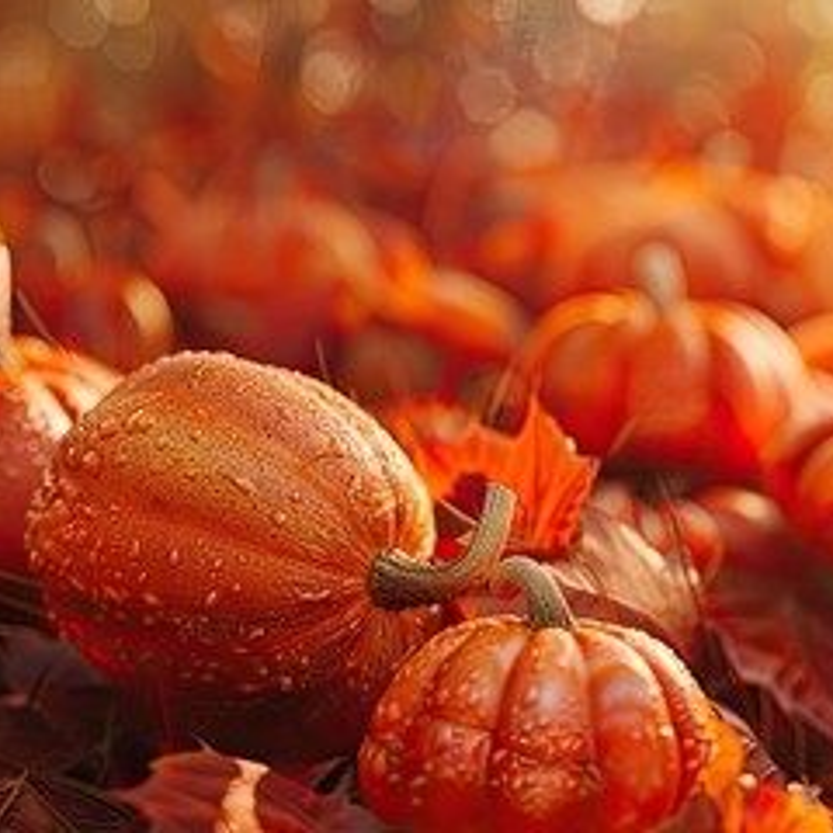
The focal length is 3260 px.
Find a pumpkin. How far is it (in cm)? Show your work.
Pixel: (244, 553)
Edge pixels: (53, 459), (421, 640)
Size in pixels = sqrt((421 - 53)^2 + (640 - 459)^2) = 410 px
True size: about 12.1 cm
Depth = focal length * true size / size in pixels = 3260 * 12.1 / 410 = 96.2 cm
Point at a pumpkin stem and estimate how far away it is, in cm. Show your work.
Pixel: (456, 574)
Edge pixels: (380, 605), (515, 511)
Size in pixels = sqrt((515 - 380)^2 + (605 - 511)^2) = 165 px
True size: about 4.8 cm
Depth = focal length * true size / size in pixels = 3260 * 4.8 / 165 = 94.8 cm
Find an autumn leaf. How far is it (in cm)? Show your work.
Pixel: (505, 463)
Edge pixels: (383, 411), (581, 508)
Size in pixels = sqrt((581 - 383)^2 + (508 - 411)^2) = 220 px
True size: about 7.0 cm
Depth = focal length * true size / size in pixels = 3260 * 7.0 / 220 = 103.7 cm
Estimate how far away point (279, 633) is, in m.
0.960
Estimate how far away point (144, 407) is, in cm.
96.5
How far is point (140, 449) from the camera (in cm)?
95.7
